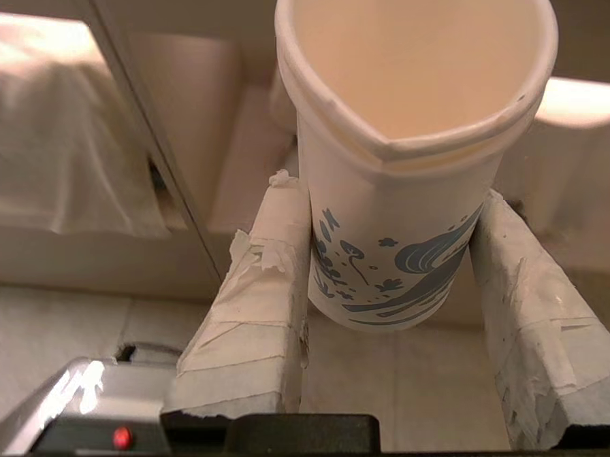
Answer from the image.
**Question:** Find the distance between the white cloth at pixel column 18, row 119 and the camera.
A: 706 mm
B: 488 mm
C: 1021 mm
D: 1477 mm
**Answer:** A

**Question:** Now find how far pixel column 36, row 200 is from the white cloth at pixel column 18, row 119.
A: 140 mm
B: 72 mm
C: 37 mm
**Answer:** A

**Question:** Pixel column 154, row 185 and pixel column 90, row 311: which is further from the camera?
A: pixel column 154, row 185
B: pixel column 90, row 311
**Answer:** B

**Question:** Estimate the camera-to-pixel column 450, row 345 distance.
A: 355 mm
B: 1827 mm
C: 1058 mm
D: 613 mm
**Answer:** C

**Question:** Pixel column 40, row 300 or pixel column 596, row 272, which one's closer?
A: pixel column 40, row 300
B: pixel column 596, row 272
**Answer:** B

